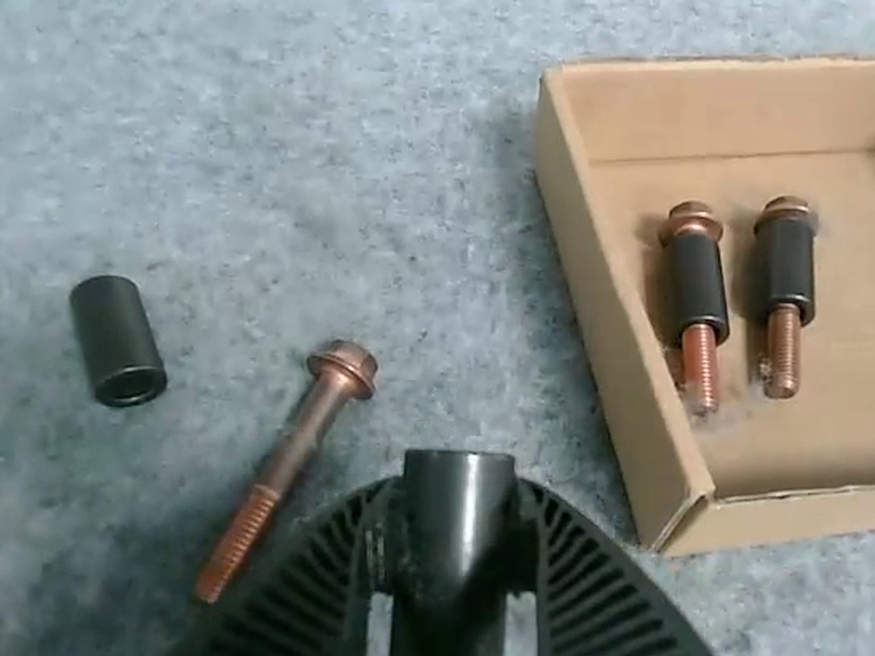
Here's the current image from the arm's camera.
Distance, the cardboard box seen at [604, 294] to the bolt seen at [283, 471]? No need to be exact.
95 millimetres.
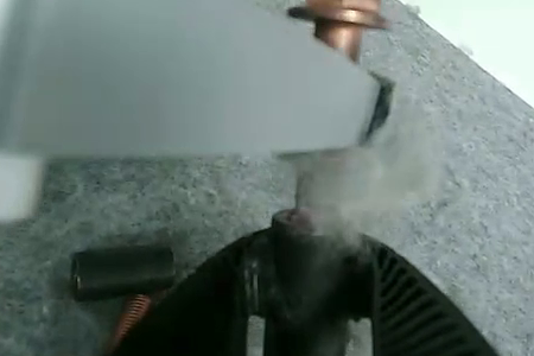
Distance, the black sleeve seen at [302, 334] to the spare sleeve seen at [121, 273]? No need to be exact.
115 millimetres.
